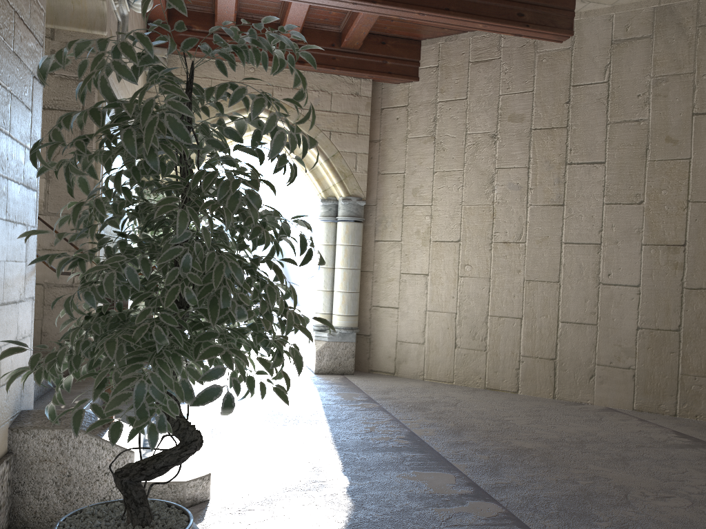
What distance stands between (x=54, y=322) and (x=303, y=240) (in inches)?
98.6

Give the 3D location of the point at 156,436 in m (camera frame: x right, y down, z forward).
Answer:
(-0.44, 0.32, 1.38)

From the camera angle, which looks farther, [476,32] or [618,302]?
[476,32]

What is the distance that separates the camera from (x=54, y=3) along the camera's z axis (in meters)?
3.48

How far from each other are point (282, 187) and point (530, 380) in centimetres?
400

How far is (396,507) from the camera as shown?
8.52 ft

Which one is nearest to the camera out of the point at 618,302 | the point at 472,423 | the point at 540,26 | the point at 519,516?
the point at 519,516

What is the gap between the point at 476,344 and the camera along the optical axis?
5.69 metres

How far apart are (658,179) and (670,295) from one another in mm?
934

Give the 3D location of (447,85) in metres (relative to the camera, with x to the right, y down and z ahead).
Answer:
(0.91, -1.99, 5.86)

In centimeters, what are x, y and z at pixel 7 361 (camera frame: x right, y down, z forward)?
(-117, 23, 207)

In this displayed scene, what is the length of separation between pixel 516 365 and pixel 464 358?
1.62ft

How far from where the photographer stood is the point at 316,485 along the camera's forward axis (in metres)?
2.81

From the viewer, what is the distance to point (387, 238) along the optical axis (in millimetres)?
6193

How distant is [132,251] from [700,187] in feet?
15.3

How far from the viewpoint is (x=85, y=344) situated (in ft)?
4.81

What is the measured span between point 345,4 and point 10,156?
309 centimetres

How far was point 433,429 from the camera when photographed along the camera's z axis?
4.00m

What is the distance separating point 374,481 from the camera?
9.58ft

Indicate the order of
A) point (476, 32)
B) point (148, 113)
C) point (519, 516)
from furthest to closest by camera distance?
point (476, 32) > point (519, 516) > point (148, 113)

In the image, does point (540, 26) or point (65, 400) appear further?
point (540, 26)

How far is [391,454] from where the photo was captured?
3.38 meters

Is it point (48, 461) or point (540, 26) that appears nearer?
point (48, 461)
